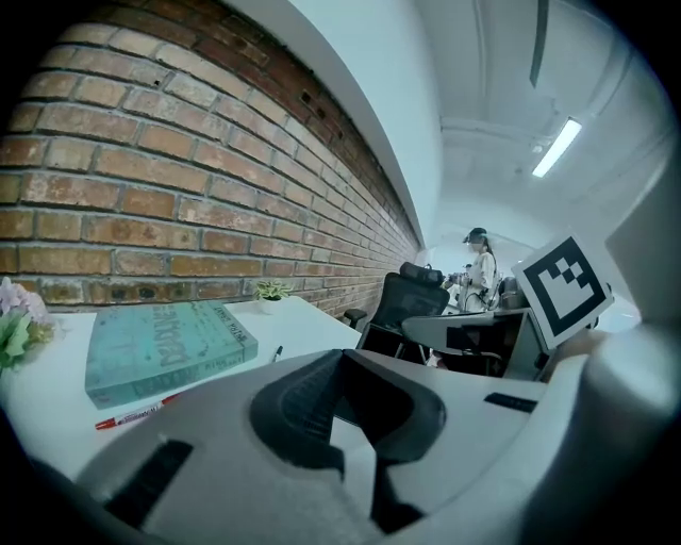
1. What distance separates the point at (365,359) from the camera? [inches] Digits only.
3.6
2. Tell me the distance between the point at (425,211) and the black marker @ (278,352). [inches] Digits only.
74.3
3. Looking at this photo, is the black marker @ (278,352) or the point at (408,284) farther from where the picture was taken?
point at (408,284)
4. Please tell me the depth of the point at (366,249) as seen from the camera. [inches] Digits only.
38.4
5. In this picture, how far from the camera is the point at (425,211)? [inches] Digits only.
63.0
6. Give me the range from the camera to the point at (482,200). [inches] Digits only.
97.2
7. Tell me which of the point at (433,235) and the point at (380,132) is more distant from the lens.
point at (433,235)
